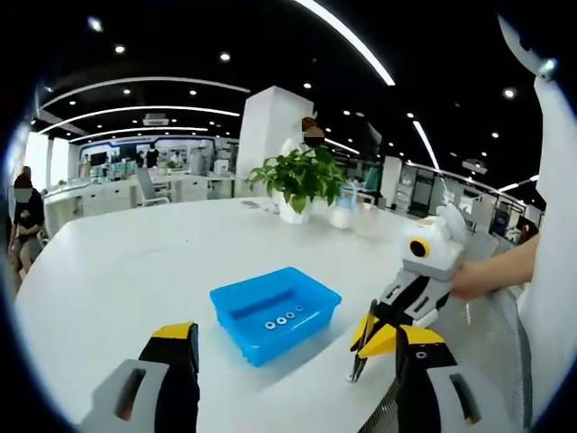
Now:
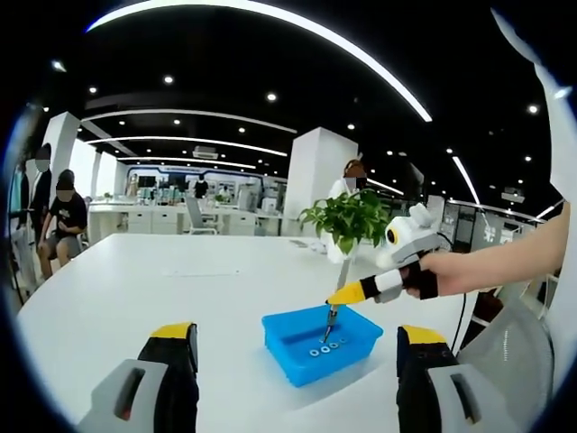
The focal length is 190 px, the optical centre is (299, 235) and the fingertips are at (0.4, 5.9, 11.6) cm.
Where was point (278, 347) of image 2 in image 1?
[231, 323]
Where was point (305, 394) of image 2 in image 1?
[264, 373]
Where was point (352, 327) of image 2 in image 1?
[308, 293]
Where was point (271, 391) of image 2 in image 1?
[229, 373]
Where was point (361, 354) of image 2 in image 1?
[320, 324]
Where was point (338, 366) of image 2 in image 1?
[297, 339]
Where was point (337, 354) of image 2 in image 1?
[295, 325]
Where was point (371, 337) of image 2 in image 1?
[329, 305]
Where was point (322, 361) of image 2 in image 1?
[279, 334]
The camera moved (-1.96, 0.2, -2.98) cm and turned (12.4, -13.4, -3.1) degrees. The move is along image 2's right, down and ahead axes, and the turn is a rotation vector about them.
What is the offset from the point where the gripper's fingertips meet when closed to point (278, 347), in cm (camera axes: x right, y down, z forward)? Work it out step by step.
Same point in image 1: (231, 323)
Lens distortion: too large to triangulate
Depth by eye: about 22.6 cm
Right of the camera: about -2.9 cm
Down from the camera: about 15.3 cm
Offset = (right, down, depth) - fingertips = (-2.9, 15.3, 22.6) - (0.4, 5.9, 11.6) = (-3.3, 9.4, 11.0) cm
If I closed now, would that point be between the fingertips? no
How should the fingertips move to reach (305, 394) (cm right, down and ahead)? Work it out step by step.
Same point in image 1: (264, 373)
Lens distortion: too large to triangulate
Depth by eye: about 18.6 cm
Right of the camera: about 0.8 cm
Down from the camera: about 21.0 cm
Offset = (right, down, depth) - fingertips = (0.8, 21.0, 18.6) - (0.4, 5.9, 11.6) = (0.4, 15.1, 7.0) cm
If I closed now, would that point be between the fingertips? no
